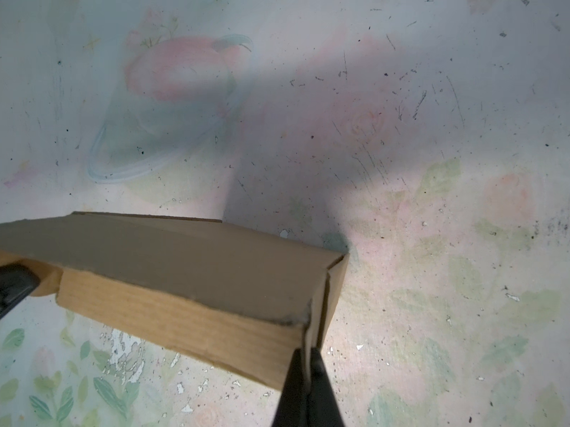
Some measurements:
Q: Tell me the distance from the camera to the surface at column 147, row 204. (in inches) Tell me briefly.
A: Somewhere near 13.0 inches.
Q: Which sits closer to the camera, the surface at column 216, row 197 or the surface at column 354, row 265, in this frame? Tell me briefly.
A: The nearer one is the surface at column 354, row 265.
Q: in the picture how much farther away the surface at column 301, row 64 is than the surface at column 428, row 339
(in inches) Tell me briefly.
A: About 2.0 inches.
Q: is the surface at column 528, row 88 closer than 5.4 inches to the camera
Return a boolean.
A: false
